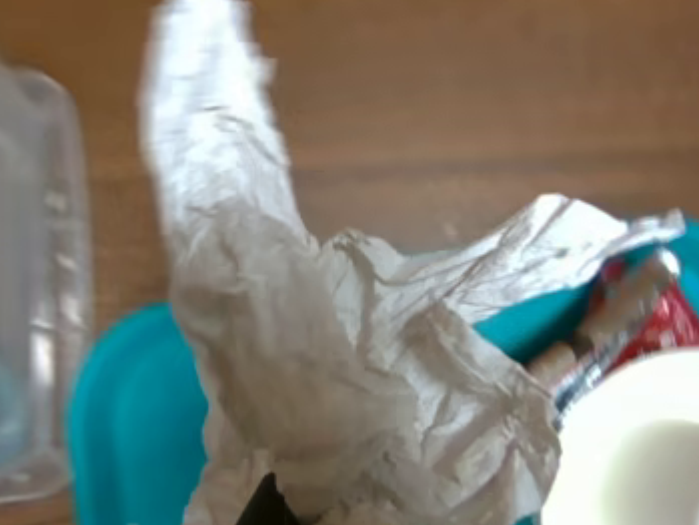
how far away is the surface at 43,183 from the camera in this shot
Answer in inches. The depth of the surface at 43,183 is 11.3 inches.
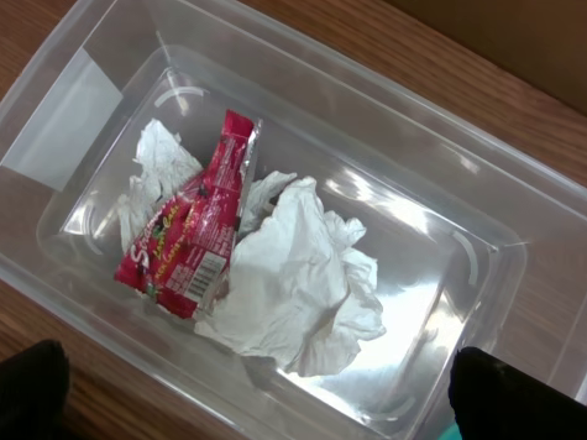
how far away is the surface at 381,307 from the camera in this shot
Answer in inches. The depth of the surface at 381,307 is 10.9 inches.
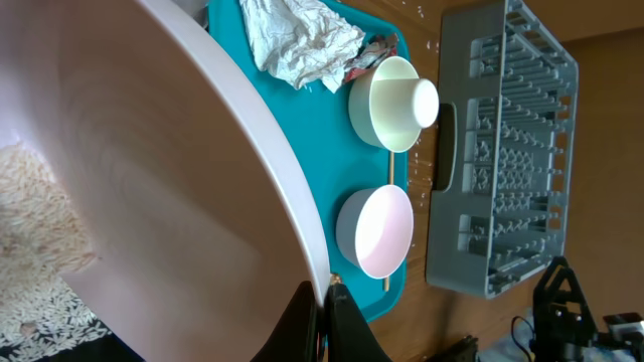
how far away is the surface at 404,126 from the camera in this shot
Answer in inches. The depth of the surface at 404,126 is 15.4 inches.
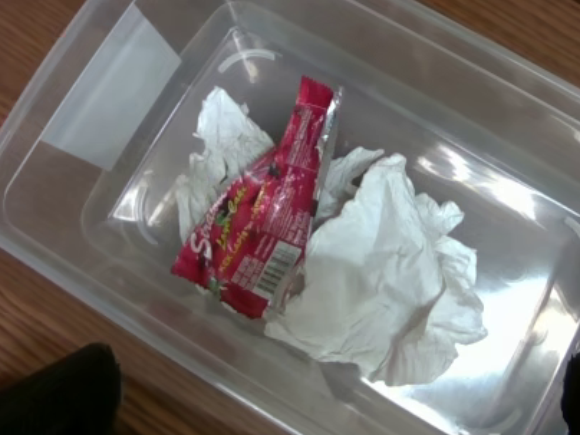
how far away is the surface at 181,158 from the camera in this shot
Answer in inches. The depth of the surface at 181,158 is 12.1 inches.
